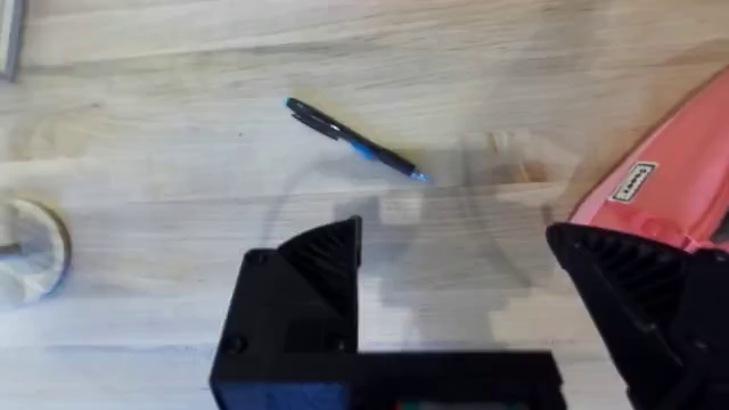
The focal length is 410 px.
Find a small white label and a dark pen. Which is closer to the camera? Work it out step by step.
Small white label: at (641, 170), depth ≈ 31.0 cm
Dark pen: at (308, 114), depth ≈ 37.1 cm
Comparison: 31.0 < 37.1
Closer: small white label
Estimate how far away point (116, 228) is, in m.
0.395
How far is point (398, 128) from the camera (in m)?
0.369
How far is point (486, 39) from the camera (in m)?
0.360
